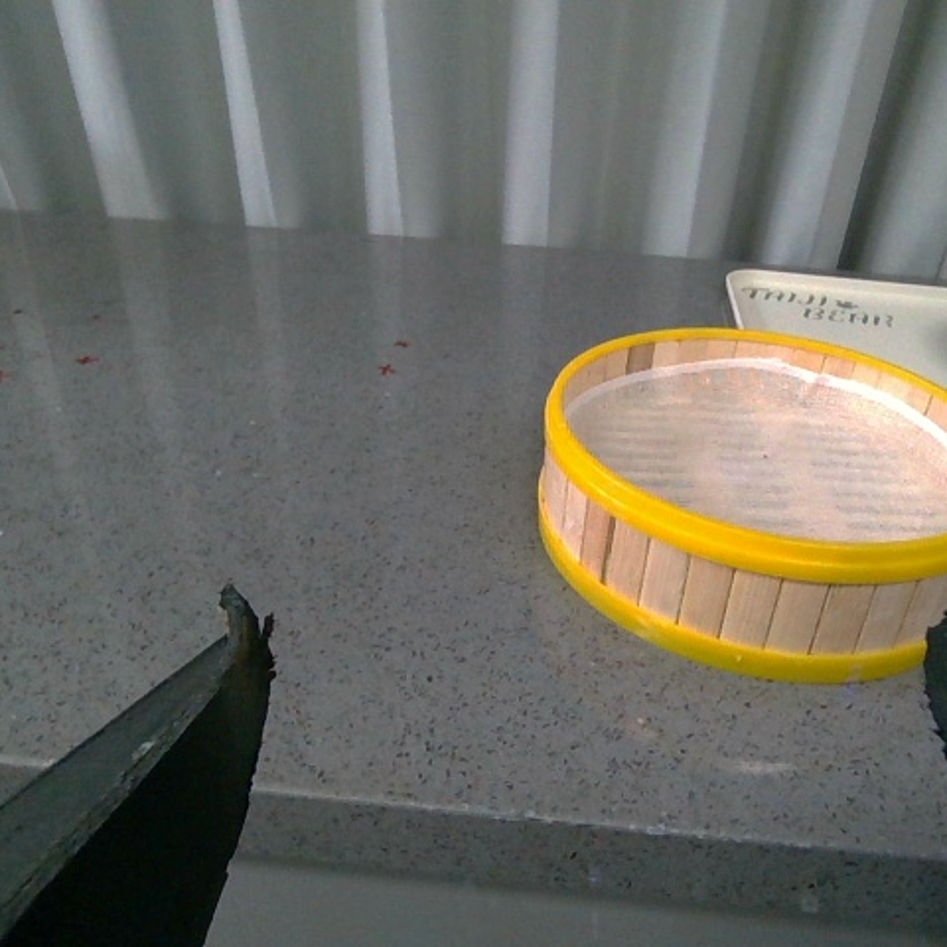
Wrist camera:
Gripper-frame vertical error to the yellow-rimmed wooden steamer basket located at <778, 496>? Down 130 mm.
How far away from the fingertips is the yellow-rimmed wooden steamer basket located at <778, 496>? 312 mm.
